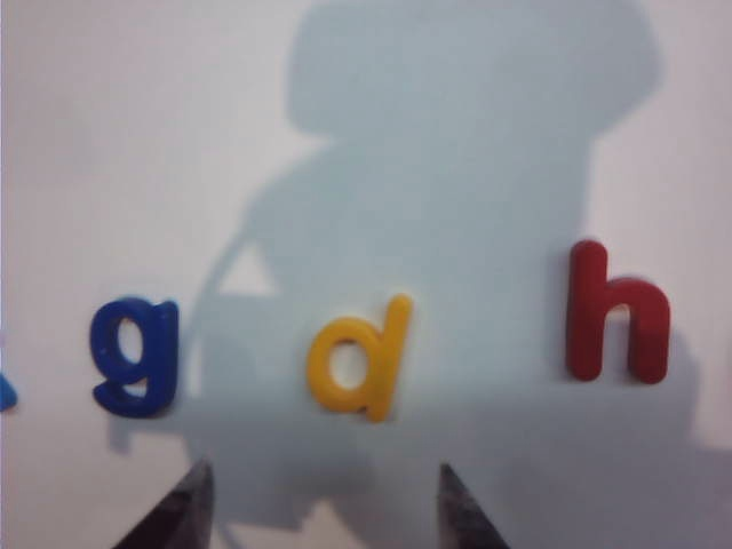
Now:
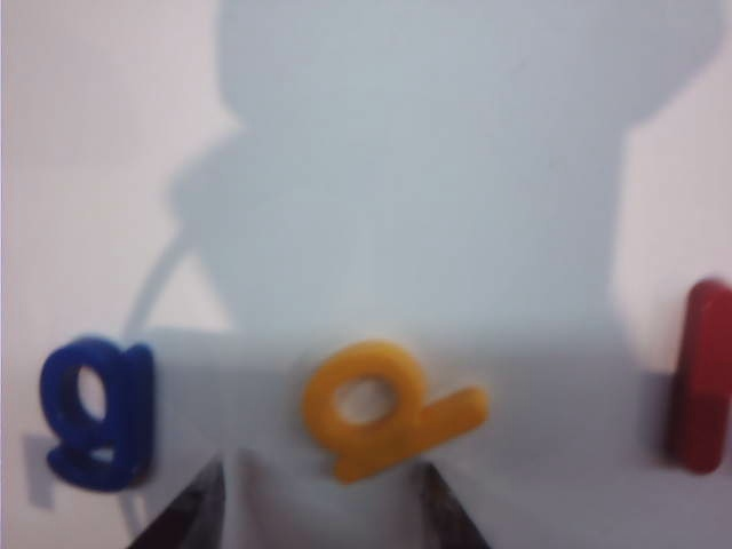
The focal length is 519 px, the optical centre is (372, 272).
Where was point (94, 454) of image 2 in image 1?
[129, 390]
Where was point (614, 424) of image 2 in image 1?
[526, 351]
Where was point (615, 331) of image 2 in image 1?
[522, 279]
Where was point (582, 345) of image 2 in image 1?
[499, 291]
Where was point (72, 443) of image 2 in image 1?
[113, 380]
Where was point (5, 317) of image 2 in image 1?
[63, 283]
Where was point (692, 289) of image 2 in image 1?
[575, 246]
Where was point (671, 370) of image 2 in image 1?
[564, 307]
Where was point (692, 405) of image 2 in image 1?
[577, 331]
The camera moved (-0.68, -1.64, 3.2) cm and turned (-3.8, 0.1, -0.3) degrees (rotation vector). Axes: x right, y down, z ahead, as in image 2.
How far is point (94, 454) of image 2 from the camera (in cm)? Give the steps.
Same point in image 1: (129, 390)
Lens distortion: small
With the camera's turn undone = (129, 390) rotated by (3.8, -0.1, 0.3) degrees = (130, 353)
Disparity in y = 353 - 454 = -101 px
Pixels from centre = 353 - 272 = 81 px
Depth = (focal length * move down - pixels from centre * move ahead) / disparity = (519 * (-1.64) - 81 * 3.2) / (-101) = (-851.16 - 259.2) / (-101) = -1110.36 / (-101) = 11.0 cm
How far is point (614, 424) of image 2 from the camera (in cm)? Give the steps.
Same point in image 1: (526, 351)
Lens distortion: small
With the camera's turn undone = (526, 351) rotated by (3.8, -0.1, 0.3) degrees = (523, 317)
Disparity in y = 317 - 424 = -107 px
Pixels from centre = 317 - 272 = 45 px
Depth = (focal length * move down - pixels from centre * move ahead) / disparity = (519 * (-1.64) - 45 * 3.2) / (-107) = (-851.16 - 144) / (-107) = -995.16 / (-107) = 9.3 cm
